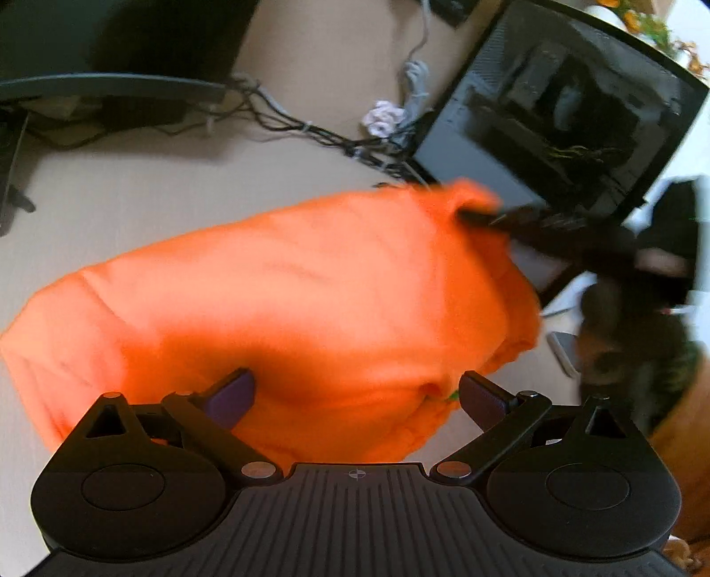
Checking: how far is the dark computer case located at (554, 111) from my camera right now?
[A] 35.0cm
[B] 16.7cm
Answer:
[A] 35.0cm
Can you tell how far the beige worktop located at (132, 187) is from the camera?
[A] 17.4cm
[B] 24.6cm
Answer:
[B] 24.6cm
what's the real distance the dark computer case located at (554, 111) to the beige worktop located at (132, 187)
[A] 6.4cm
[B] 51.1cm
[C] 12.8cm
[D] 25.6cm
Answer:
[B] 51.1cm
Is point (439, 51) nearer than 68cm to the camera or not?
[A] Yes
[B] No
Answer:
[A] Yes
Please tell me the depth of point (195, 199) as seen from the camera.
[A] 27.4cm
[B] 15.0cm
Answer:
[A] 27.4cm
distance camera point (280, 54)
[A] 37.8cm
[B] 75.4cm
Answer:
[A] 37.8cm
